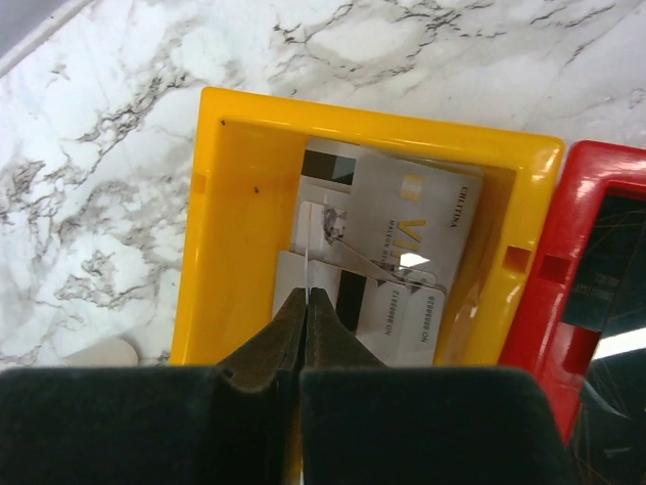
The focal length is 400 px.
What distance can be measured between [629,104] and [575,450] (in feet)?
0.49

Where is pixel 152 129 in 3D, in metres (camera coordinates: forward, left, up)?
(0.255, 0.108, 0.072)

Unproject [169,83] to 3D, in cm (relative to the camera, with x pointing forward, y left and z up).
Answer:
(24.6, 9.4, 9.8)

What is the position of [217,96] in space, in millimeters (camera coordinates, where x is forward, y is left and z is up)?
(142, 37, 51)

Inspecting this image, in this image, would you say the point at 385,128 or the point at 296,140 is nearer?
the point at 385,128

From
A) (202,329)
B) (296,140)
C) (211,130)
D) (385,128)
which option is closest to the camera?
(385,128)

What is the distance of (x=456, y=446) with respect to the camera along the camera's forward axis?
0.097 ft

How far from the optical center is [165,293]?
0.27m

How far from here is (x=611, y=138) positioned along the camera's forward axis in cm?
16.5

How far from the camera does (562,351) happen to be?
176mm

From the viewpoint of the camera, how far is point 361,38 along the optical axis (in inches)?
7.87

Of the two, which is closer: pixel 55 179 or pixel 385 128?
pixel 385 128

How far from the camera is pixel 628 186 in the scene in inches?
4.05

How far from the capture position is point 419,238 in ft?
0.59

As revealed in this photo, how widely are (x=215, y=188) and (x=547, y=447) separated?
0.454 ft

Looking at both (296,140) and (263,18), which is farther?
(263,18)

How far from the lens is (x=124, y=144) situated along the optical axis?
0.871ft

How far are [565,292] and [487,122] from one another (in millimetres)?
99

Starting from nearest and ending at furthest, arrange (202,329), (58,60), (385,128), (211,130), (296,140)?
(385,128) < (211,130) < (202,329) < (296,140) < (58,60)

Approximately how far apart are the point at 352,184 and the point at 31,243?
273mm

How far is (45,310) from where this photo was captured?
317 mm

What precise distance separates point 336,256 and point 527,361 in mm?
102

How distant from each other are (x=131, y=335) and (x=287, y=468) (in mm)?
255
